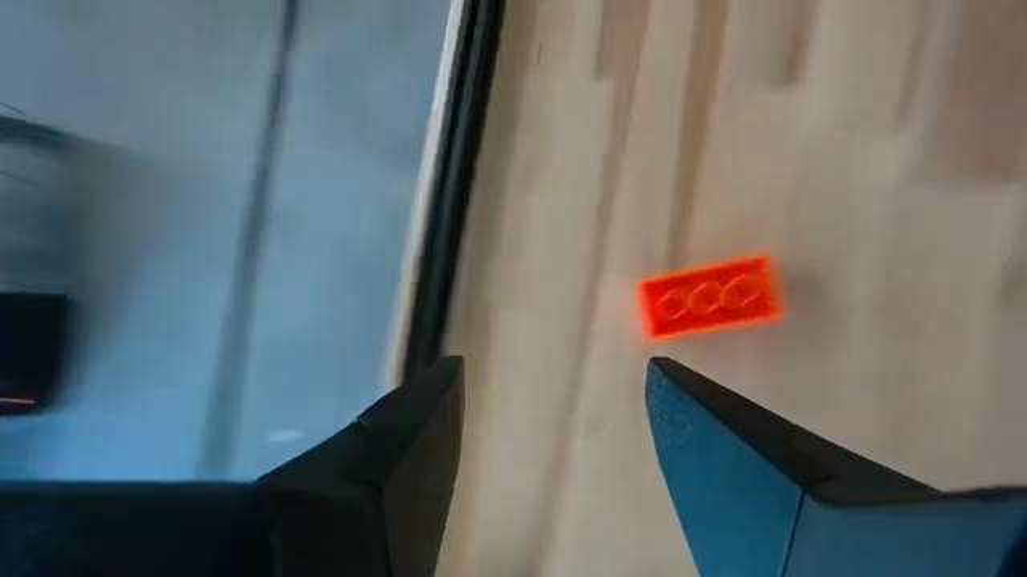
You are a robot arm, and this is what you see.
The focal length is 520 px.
Query: With the gripper opened to 0.7 inches, will the red-orange block at pixel 714,297 fit between the fingers? Return a boolean.
Result: false
Query: Report the depth value at the red-orange block at pixel 714,297. (Unit: inches) Roughly is fine. Write numbers in words.
Result: ten inches
